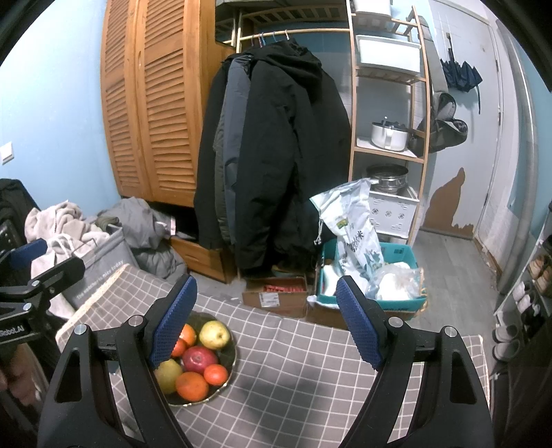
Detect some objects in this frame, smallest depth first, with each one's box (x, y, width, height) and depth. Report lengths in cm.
1. orange fruit: [175, 372, 34, 30]; 27.9 cm
2. orange fruit: [204, 364, 25, 22]; 30.7 cm
3. red apple: [182, 346, 36, 29]; 34.1 cm
4. orange fruit: [171, 338, 16, 19]; 35.5 cm
5. yellow pear: [199, 320, 31, 30]; 36.5 cm
6. round fruit plate: [165, 311, 72, 96]; 36.6 cm
7. orange fruit: [180, 324, 17, 24]; 40.4 cm
8. gray laundry basket: [63, 225, 75, 85]; 54.3 cm
9. white plastic bag: [366, 263, 59, 38]; 55.0 cm
10. white plastic bag: [310, 178, 73, 116]; 57.6 cm
11. black jacket: [194, 40, 157, 229]; 59.3 cm
12. cardboard box: [306, 303, 110, 27]; 60.9 cm
13. white cooking pot: [371, 120, 38, 32]; 63.9 cm
14. white storage box: [368, 186, 51, 53]; 69.8 cm
15. teal plastic basket: [317, 239, 109, 73]; 70.6 cm
16. cardboard box: [242, 277, 66, 41]; 82.5 cm

